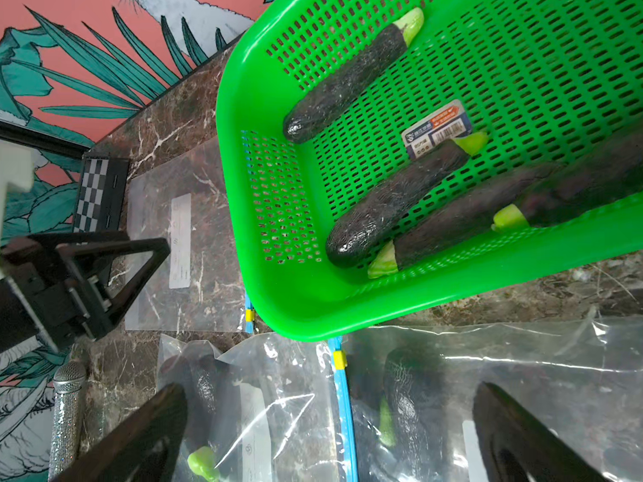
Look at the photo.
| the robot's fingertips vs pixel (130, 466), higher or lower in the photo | higher |
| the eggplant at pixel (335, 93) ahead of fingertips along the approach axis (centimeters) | 25 |
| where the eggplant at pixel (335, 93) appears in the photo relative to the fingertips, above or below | above |
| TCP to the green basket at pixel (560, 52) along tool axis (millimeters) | 191 |
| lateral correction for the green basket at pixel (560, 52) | right |
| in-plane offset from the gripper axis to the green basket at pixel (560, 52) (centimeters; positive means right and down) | 17, -11 |
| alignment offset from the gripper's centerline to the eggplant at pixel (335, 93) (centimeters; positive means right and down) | 1, -8 |
